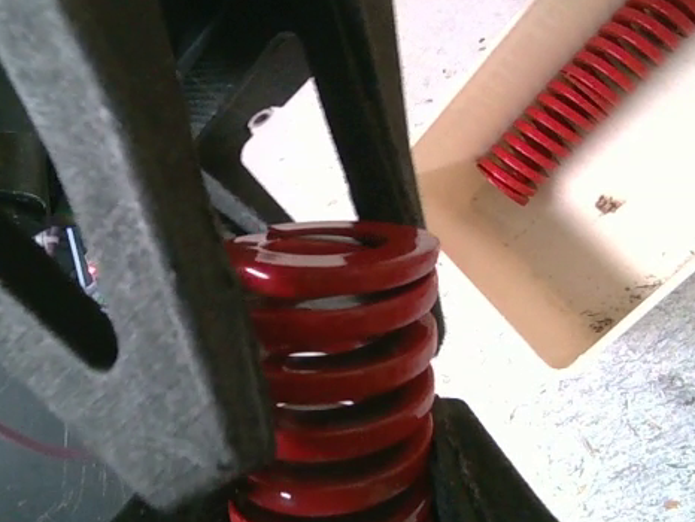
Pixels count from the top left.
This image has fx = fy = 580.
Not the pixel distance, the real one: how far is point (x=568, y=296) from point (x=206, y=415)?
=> 24.3 centimetres
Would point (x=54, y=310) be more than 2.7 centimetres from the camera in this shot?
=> yep
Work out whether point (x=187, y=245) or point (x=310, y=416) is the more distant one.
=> point (x=310, y=416)
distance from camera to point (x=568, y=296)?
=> 26.8 centimetres
